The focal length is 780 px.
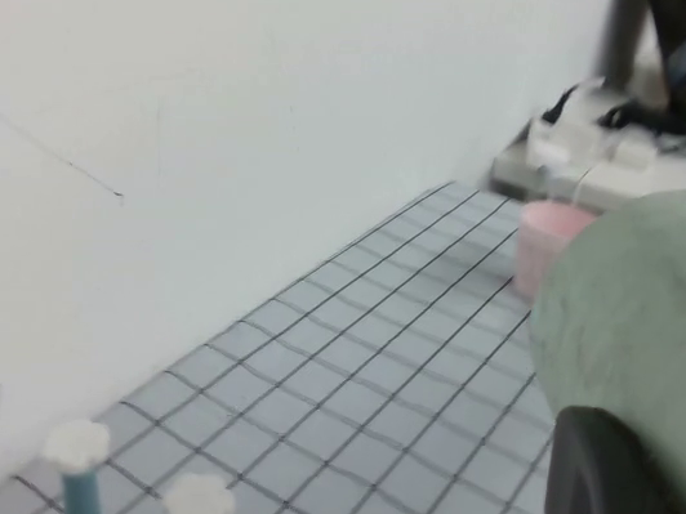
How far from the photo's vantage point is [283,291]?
84.2cm

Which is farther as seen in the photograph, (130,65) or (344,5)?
(344,5)

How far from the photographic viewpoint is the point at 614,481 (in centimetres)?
8.9

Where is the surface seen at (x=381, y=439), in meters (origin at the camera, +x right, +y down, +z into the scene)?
(0.031, 0.151, 0.644)

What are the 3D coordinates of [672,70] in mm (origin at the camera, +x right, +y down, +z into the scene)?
(599, -340, 1460)

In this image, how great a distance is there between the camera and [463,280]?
915 millimetres

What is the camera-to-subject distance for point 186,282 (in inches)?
26.05

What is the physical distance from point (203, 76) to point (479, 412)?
1.208 ft

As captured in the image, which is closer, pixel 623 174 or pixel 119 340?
pixel 119 340

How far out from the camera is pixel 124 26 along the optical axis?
0.501 metres

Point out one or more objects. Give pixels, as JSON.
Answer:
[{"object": "cup", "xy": [655, 325]}]

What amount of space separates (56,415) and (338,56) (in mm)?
402

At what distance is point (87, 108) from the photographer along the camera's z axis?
0.500 meters

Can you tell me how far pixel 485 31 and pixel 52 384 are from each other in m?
0.698

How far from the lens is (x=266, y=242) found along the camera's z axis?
748 millimetres

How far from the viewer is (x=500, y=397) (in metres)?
0.715

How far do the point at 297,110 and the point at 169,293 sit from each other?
8.01 inches

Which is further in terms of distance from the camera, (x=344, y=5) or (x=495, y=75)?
(x=495, y=75)
